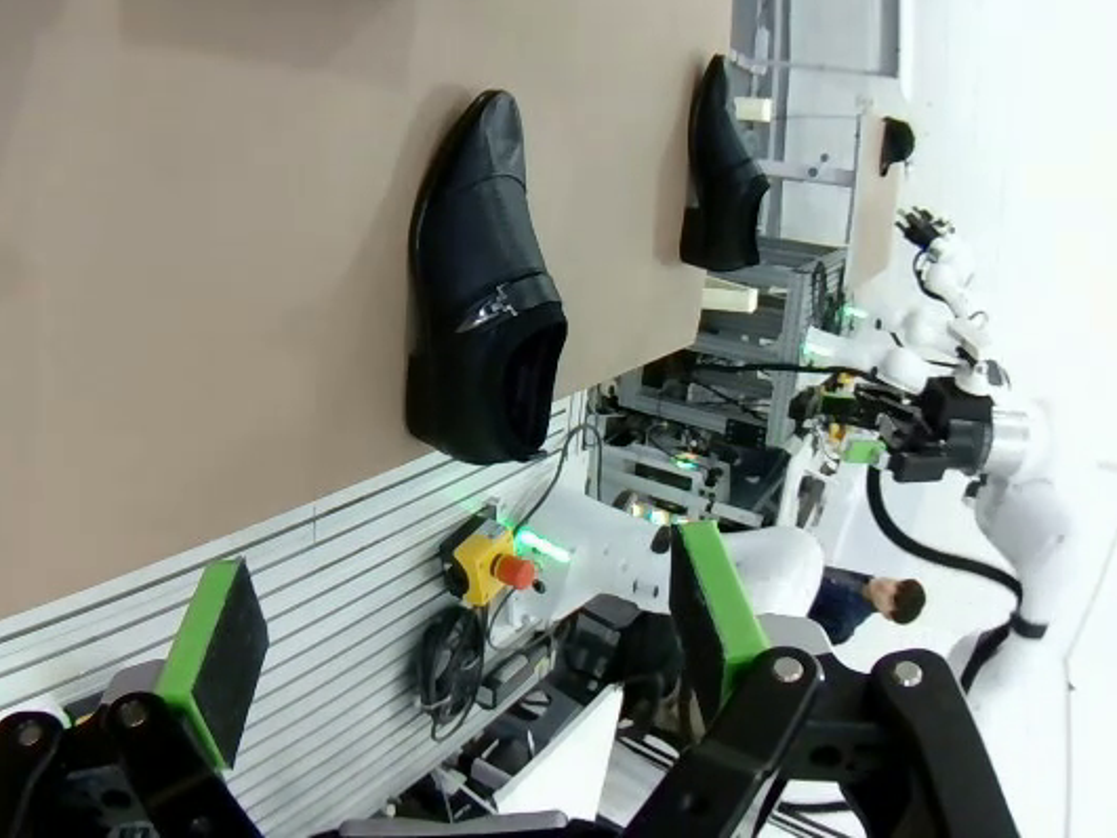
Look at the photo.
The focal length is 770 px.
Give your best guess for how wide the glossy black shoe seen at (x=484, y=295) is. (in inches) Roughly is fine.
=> 4in
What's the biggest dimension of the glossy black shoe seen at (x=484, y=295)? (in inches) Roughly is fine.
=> 11in
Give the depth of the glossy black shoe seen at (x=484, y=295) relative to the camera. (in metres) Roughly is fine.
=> 0.51m
